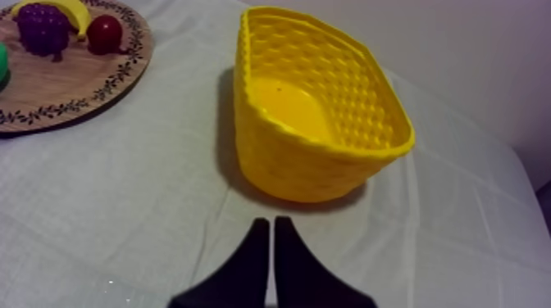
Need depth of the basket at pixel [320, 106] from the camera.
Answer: The camera sees the basket at pixel [320, 106] at a depth of 44 centimeters.
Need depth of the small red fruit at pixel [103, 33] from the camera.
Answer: The camera sees the small red fruit at pixel [103, 33] at a depth of 32 centimeters.
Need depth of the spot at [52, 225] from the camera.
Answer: The camera sees the spot at [52, 225] at a depth of 21 centimeters.
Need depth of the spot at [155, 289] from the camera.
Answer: The camera sees the spot at [155, 289] at a depth of 22 centimeters.
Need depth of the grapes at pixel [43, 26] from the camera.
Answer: The camera sees the grapes at pixel [43, 26] at a depth of 28 centimeters.
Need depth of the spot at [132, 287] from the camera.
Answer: The camera sees the spot at [132, 287] at a depth of 21 centimeters.
